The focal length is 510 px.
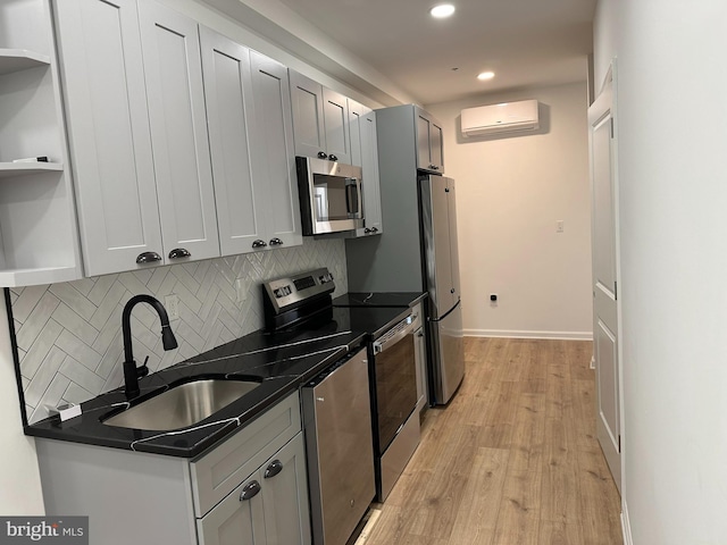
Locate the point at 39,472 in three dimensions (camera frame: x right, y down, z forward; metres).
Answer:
(-1.03, 0.64, 1.62)

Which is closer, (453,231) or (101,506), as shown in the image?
(101,506)

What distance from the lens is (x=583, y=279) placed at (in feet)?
17.4

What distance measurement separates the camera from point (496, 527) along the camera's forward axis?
7.86ft

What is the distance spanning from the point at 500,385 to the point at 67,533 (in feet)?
11.1

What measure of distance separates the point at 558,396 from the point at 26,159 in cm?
372

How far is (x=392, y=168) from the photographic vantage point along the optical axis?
12.1 feet

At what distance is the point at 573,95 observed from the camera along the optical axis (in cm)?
513

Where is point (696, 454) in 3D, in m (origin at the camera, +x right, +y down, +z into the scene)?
(0.63, 0.35, 0.97)

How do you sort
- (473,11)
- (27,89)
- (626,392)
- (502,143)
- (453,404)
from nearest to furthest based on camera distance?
(27,89) → (626,392) → (473,11) → (453,404) → (502,143)

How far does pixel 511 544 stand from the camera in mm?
2260

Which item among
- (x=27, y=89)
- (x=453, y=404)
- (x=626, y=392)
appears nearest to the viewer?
(x=27, y=89)

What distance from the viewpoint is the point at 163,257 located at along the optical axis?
1.73m

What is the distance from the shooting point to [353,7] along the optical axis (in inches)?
113

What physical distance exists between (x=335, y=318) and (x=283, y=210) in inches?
32.1

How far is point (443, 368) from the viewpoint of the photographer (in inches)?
150

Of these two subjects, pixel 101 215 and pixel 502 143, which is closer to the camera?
pixel 101 215

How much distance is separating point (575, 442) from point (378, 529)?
1472 millimetres

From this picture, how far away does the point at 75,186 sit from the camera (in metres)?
1.44

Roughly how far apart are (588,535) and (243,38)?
2.96 m

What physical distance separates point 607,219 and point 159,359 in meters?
2.17

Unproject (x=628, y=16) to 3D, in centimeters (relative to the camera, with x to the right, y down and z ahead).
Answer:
(90, -87, 173)
